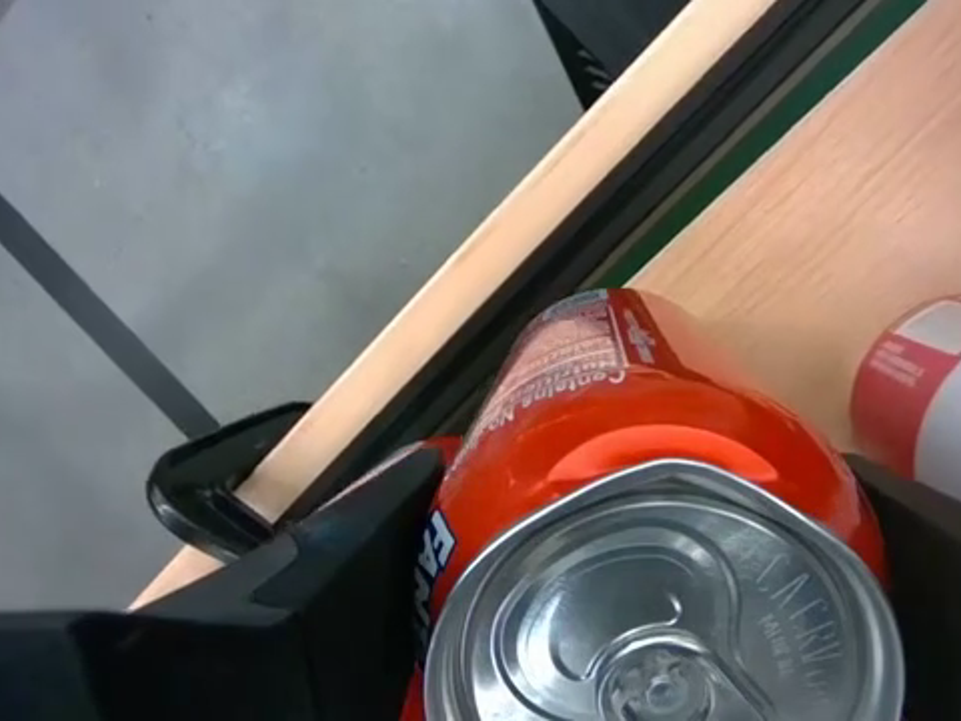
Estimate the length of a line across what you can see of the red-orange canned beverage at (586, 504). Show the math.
True size ≈ 5.4 cm
Opposite edges: (435, 504), (865, 504)
Apparent size = 865 - 435 = 430 px
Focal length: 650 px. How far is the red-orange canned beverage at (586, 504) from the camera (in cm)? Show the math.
Distance from the camera = focal length * true size / apparent size = 650 * 5.4 / 430 = 8.2 cm
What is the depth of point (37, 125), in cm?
116.1
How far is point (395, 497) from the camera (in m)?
0.085
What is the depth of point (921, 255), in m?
0.187
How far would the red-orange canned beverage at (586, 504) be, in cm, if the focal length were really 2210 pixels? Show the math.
Distance from the camera = focal length * true size / apparent size = 2210 * 5.4 / 430 = 27.8 cm
